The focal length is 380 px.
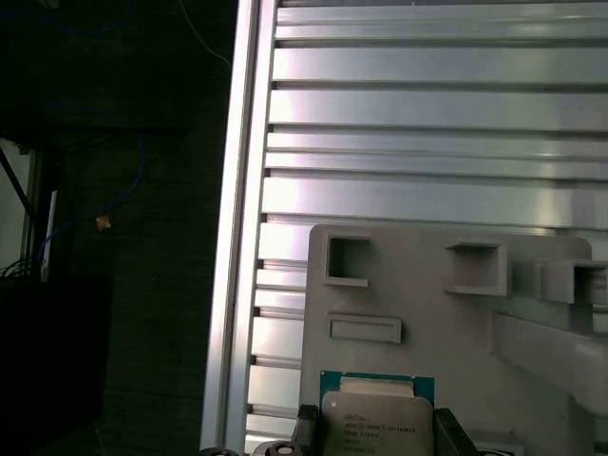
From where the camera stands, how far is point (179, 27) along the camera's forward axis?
1241mm

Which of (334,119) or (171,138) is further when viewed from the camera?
(171,138)

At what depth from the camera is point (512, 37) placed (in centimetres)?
31.7

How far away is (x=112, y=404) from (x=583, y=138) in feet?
4.439

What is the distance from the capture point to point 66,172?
1.231 meters

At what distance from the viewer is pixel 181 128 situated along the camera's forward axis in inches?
48.11

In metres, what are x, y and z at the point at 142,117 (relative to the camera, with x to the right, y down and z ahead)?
(-0.532, -0.383, 1.234)

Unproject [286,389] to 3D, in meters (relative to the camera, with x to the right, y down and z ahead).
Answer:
(-0.015, 0.130, 0.313)

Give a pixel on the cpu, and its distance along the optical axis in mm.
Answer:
[375,409], 143 mm

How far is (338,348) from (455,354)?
9.5 centimetres

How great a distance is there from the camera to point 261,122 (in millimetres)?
333

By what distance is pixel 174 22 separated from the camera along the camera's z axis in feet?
4.077

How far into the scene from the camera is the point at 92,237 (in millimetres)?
1212

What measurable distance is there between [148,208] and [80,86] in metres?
0.491

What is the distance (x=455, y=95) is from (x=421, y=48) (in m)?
0.050

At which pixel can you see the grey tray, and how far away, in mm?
[419, 304], 304 mm

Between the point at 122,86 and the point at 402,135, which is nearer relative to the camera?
the point at 402,135

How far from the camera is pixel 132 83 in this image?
1243 millimetres
